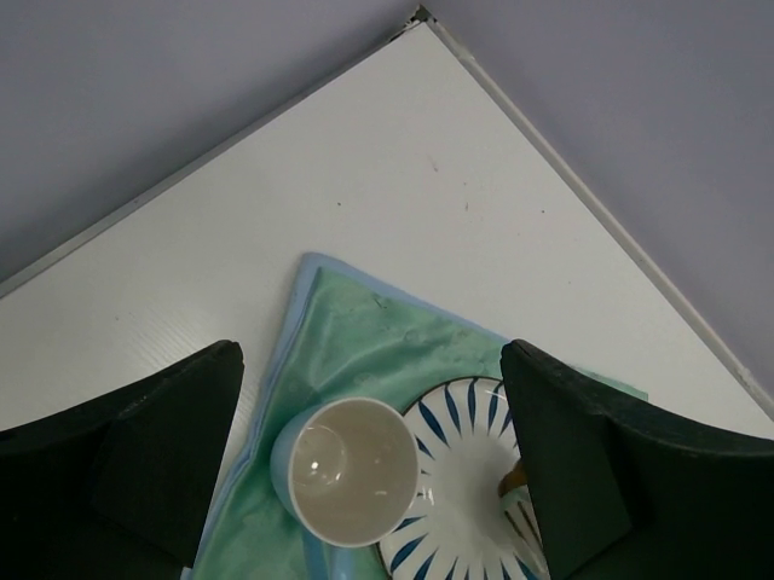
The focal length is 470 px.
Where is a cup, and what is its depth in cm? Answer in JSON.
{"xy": [345, 464], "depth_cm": 34.5}
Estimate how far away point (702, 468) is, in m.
0.057
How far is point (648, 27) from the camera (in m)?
0.426
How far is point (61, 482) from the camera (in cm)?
6.8
